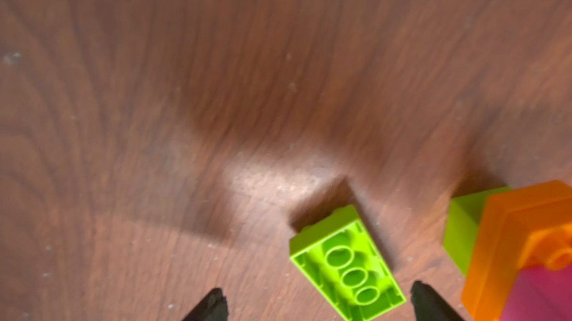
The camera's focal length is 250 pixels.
Which fits the blank to make this true, closer to or farther from: 'the loose lime-green lego brick @ x=347, y=266 is ___ the camera than the carrot @ x=548, y=263'?
farther from
Looking at the front of a transparency of this image, is the loose lime-green lego brick @ x=347, y=266 on the right or left of the carrot @ x=548, y=263?
left
If they were matching objects, which would take up more pixels in this wrist-camera shot, the carrot @ x=548, y=263 or the loose lime-green lego brick @ x=347, y=266?
the carrot
If the carrot @ x=548, y=263 were packed so it is in the same image column as the loose lime-green lego brick @ x=347, y=266, would that mean pushing it right?
no
